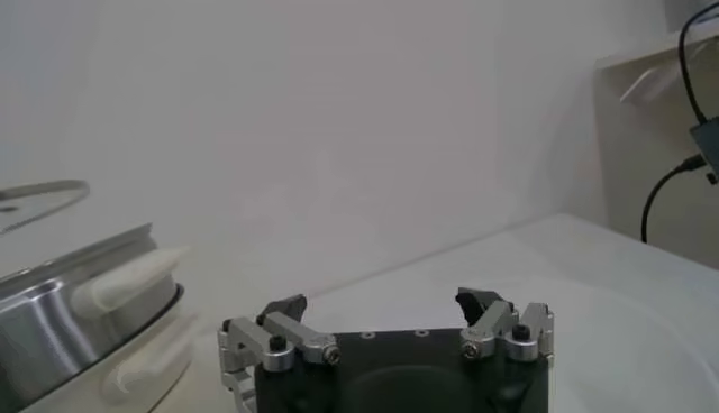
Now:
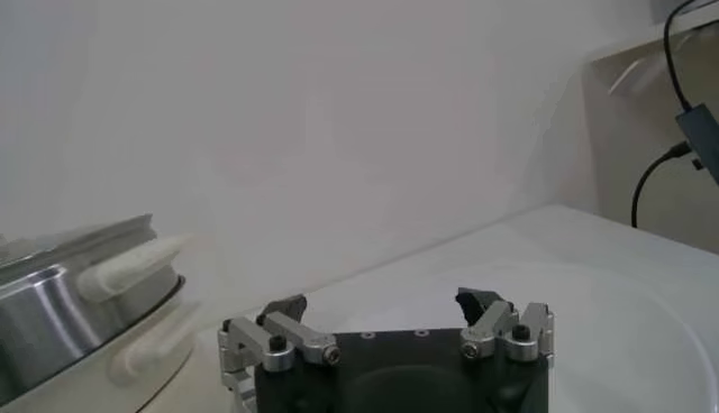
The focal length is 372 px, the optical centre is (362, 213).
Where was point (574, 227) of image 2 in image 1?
[581, 239]
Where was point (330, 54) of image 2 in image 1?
[336, 60]
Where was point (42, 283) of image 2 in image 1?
[38, 298]
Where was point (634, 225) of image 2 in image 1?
[643, 238]
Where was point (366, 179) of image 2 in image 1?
[370, 185]
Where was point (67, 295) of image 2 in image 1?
[65, 310]
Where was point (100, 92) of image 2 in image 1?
[107, 96]
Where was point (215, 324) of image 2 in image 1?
[214, 328]
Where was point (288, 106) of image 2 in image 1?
[292, 111]
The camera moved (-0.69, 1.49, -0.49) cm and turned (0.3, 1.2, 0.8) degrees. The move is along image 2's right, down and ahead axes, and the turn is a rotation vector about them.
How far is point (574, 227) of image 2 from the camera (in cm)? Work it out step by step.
Match in image 1: (581, 239)
Lens distortion: small
With the camera's turn undone = (581, 239) rotated by (-0.3, -1.2, -0.8) degrees = (571, 238)
Parallax in y = 238 - 227 = 11 px
Pixels from centre = 238 - 213 = 25 px
Depth = (focal length * move down - pixels from centre * move ahead) / parallax = (372 * 1.49 - 25 * (-0.49)) / 11 = (554.28 - (-12.25)) / 11 = 566.53 / 11 = 51.5 cm
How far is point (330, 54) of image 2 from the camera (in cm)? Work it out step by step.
Match in image 1: (336, 60)
Lens distortion: small
With the camera's turn undone = (336, 60) rotated by (-0.3, -1.2, -0.8) degrees = (326, 62)
Parallax in y = 62 - 54 = 8 px, too small to triangulate
Depth by eye ~ 56.7 cm
